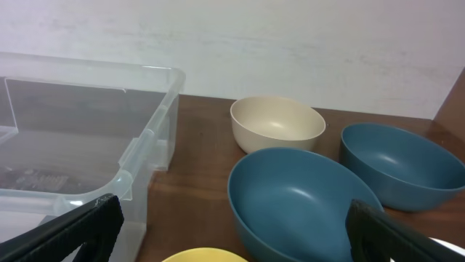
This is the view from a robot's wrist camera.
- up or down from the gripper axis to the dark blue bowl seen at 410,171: Down
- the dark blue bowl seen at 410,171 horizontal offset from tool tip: 30.6 cm right
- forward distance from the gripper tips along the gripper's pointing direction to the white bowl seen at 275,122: 38.0 cm
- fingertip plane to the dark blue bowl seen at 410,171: 26.4 cm
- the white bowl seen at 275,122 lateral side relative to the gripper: Right
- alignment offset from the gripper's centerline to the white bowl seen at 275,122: 9.0 cm right, 11.8 cm down
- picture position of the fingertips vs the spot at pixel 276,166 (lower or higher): Lower
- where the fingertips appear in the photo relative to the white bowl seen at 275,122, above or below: Below
